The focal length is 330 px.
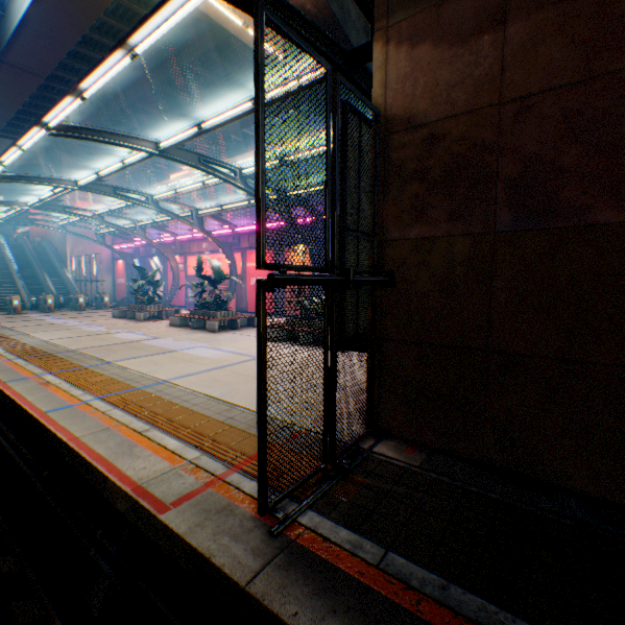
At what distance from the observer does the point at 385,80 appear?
487 cm

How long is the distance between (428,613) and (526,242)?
379 cm

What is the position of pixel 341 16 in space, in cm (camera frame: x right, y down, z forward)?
(125, -1292, 1453)

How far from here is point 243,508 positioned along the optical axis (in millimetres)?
3575

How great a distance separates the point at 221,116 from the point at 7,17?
16033 mm

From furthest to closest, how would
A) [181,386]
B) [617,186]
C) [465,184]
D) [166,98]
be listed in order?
1. [166,98]
2. [181,386]
3. [465,184]
4. [617,186]

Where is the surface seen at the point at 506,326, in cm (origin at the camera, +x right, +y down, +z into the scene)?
(239, 17, 419)

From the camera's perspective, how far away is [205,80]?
21812 millimetres

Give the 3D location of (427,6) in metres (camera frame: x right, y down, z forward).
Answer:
(1.52, -4.07, 4.47)

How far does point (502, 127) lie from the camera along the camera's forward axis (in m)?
4.07

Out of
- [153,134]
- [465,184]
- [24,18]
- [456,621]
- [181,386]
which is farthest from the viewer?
[153,134]

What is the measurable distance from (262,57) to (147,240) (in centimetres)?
2546

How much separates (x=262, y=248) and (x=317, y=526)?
9.10ft

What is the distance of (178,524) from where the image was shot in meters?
3.32

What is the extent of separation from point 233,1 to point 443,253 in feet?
15.2

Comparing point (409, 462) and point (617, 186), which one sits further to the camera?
point (409, 462)

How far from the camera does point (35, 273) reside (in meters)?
32.0

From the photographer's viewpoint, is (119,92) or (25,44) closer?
(25,44)

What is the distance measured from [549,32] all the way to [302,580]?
6.01m

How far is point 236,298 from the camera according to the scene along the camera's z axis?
24937 mm

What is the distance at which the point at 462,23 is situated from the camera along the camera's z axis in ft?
13.9

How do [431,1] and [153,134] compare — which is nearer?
[431,1]

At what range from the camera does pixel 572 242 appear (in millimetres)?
3766
